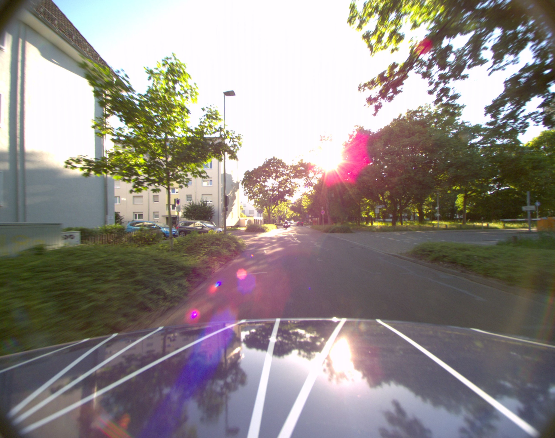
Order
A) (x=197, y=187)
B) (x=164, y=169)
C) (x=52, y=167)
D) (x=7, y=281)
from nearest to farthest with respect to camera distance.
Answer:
(x=7, y=281), (x=164, y=169), (x=52, y=167), (x=197, y=187)

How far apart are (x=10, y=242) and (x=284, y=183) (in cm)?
3714

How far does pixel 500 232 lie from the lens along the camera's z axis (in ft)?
58.6

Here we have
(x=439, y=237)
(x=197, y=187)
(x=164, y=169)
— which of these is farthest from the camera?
(x=197, y=187)

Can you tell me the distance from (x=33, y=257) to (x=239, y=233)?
70.4 feet

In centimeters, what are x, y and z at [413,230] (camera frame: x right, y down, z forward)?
(1469, 105, 2121)

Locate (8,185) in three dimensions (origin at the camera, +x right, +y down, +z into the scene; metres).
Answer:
(-10.78, -1.40, 7.77)

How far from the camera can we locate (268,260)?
26.6ft

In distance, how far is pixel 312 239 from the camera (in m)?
16.3

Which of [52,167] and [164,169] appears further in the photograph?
[52,167]

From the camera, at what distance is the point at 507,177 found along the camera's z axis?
20.1m

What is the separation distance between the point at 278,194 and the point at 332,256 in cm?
3187

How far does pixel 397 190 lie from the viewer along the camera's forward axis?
2008cm

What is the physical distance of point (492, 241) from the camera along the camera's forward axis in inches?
471

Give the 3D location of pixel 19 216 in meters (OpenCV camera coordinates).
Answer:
(-10.73, -0.19, 8.08)

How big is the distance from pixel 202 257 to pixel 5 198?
840 centimetres

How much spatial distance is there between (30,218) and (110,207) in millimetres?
3911

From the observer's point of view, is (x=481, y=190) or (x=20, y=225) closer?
(x=20, y=225)

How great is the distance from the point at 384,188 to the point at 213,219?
2477cm

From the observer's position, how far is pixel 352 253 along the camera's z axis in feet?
31.9

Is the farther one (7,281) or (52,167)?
(52,167)

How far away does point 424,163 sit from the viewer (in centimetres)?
2180

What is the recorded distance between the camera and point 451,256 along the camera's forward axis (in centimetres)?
642
